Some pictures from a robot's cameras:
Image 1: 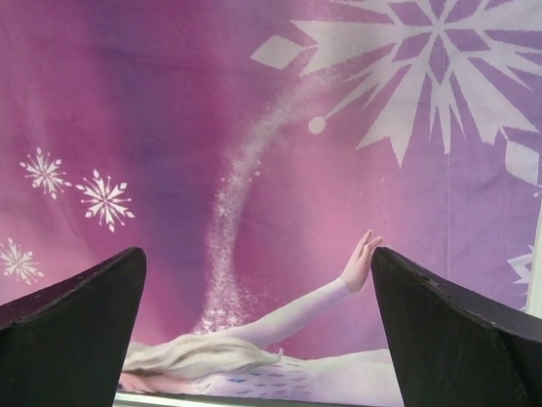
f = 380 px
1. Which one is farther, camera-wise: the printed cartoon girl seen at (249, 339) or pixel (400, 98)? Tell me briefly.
Farther: the printed cartoon girl seen at (249, 339)
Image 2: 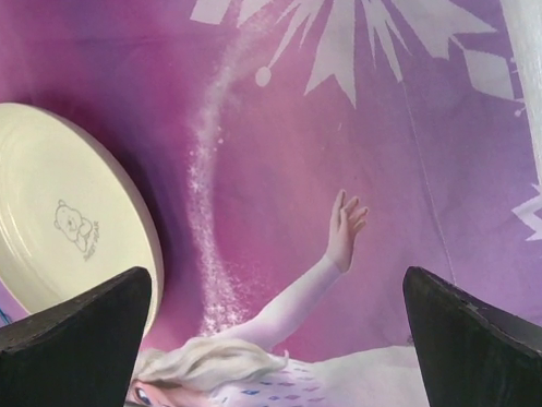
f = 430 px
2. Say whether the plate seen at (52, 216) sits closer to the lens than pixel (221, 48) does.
no
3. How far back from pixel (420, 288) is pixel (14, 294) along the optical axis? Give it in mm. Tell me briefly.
Something like 242 mm.
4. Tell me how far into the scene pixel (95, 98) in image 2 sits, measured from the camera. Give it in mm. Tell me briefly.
Close to 284 mm.
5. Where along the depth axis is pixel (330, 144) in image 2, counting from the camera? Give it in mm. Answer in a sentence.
It's 223 mm away.
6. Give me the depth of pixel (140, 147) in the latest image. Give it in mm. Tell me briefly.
Estimated at 281 mm.
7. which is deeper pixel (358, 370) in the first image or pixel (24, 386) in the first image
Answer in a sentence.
Pixel (358, 370) in the first image lies farther out.
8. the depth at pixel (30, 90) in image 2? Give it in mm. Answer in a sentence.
The camera is 309 mm from pixel (30, 90) in image 2.
